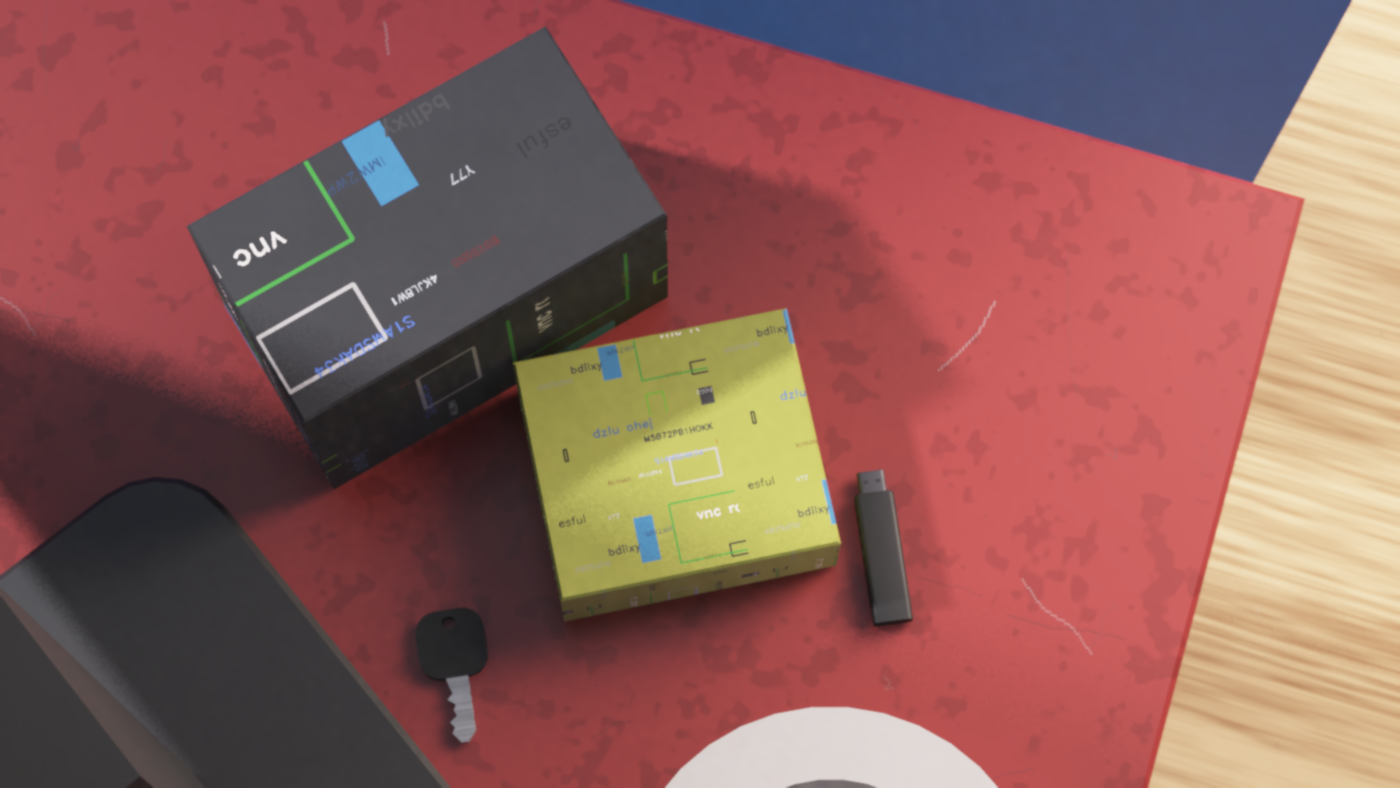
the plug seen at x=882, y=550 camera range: 0.862 m
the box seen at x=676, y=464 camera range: 0.845 m
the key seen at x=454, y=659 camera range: 0.855 m
